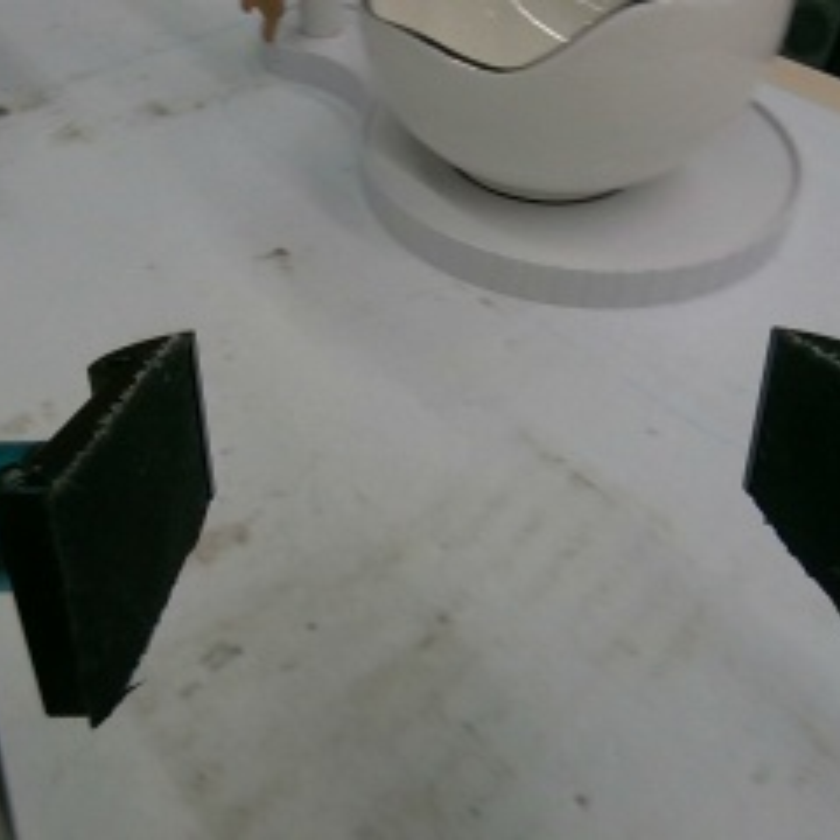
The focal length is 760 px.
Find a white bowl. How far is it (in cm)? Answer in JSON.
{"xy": [565, 96], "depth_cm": 20.7}
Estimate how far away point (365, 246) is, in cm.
26.5
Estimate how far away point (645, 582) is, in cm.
18.0
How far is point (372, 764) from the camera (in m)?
0.151
